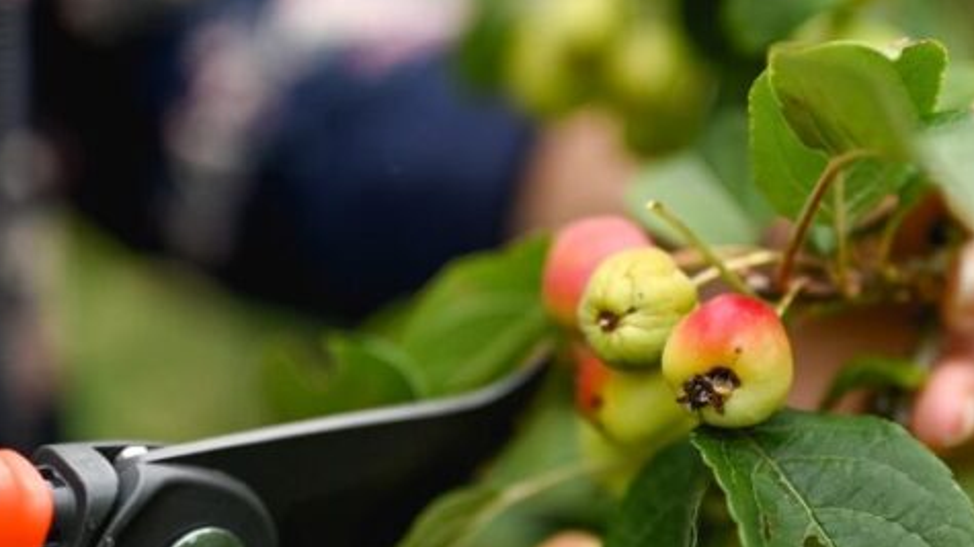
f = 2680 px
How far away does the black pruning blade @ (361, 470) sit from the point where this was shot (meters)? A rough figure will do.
Around 0.41 m

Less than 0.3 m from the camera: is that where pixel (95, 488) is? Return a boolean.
False

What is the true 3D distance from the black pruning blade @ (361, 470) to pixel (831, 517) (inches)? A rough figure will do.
Around 3 in

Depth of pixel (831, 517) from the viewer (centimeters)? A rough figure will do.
Around 35 cm

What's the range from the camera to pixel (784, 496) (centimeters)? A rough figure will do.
Around 36 cm

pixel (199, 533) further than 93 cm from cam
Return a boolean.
False

